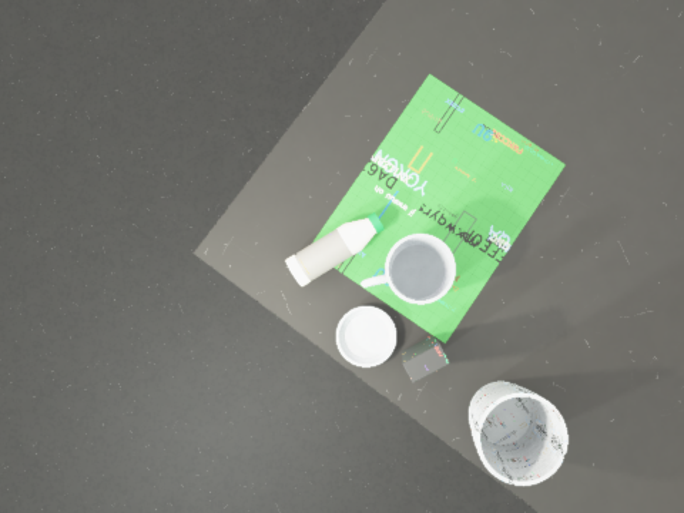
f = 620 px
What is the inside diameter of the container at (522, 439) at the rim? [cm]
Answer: 10.4
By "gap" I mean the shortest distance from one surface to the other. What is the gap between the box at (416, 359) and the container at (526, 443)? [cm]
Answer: 7.2
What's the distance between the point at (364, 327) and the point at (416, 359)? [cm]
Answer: 17.9
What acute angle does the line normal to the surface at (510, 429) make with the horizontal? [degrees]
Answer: 90
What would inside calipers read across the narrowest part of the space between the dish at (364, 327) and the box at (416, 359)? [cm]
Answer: 1.3
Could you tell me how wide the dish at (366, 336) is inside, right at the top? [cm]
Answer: 8.2
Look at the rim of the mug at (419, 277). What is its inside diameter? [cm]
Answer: 8.5
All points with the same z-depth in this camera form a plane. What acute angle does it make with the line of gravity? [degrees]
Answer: 84
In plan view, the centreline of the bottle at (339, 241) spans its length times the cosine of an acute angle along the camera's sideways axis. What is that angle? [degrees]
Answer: 31
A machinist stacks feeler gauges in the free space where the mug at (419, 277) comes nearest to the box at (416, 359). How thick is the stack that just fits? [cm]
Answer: 5.1
